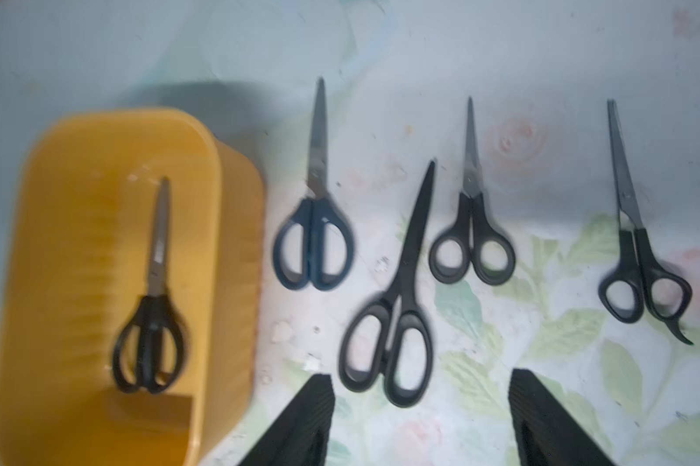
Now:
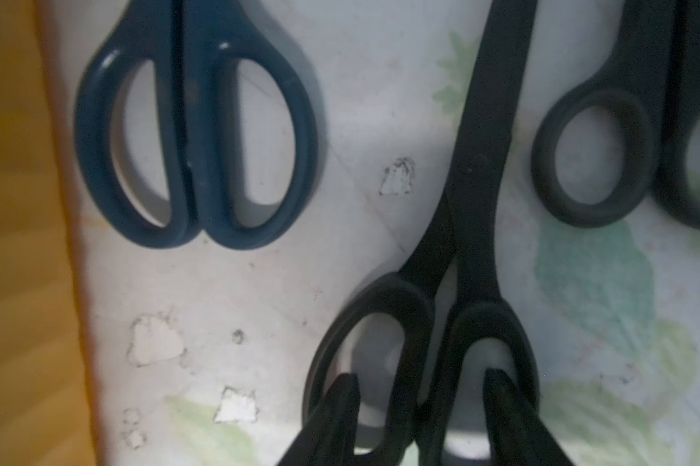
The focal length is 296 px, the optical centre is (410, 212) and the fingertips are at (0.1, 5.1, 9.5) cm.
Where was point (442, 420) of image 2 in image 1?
[392, 362]
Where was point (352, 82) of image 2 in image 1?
[367, 230]
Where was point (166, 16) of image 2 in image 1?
[308, 210]
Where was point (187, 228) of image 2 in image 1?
[306, 282]
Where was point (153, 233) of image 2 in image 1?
[291, 284]
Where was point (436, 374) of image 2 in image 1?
[392, 343]
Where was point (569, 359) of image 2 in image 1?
[450, 341]
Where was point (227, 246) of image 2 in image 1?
[318, 289]
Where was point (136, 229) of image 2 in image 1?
[286, 282]
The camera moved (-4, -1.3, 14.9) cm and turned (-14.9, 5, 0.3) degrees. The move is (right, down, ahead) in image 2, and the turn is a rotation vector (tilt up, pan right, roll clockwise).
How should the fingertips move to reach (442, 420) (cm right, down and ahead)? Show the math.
Match in image 1: (392, 362)
Lens distortion: small
Corrected for the turn = (392, 362) rotated by (14.9, -5, -0.3) degrees = (369, 276)
Disparity in y = 276 − 420 = -144 px
Pixels from centre = 276 − 212 = 64 px
Depth = (focal length × move down − pixels from centre × move ahead) / disparity = (296 × (-1.3) − 64 × 14.9) / (-144) = (-384.8 − 953.6) / (-144) = -1338.4 / (-144) = 9.3 cm
Right of the camera ≈ 1.0 cm
Down from the camera ≈ 6.1 cm
Offset = (right, down, depth) − fingertips = (1.0, 6.1, 9.3) − (0.1, 5.1, 9.5) = (0.9, 1.0, -0.2) cm
Between the fingers? yes
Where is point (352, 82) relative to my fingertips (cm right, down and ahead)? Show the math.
Match in image 1: (367, 230)
Lens distortion: small, but non-square pixels can throw off triangulation
Estimated depth ≈ 8.7 cm
Right of the camera ≈ -1.7 cm
Down from the camera ≈ -3.6 cm
Offset = (right, down, depth) − fingertips = (-1.7, -3.6, 8.7) − (0.1, 5.1, 9.5) = (-1.8, -8.7, -0.8) cm
Between the fingers? no
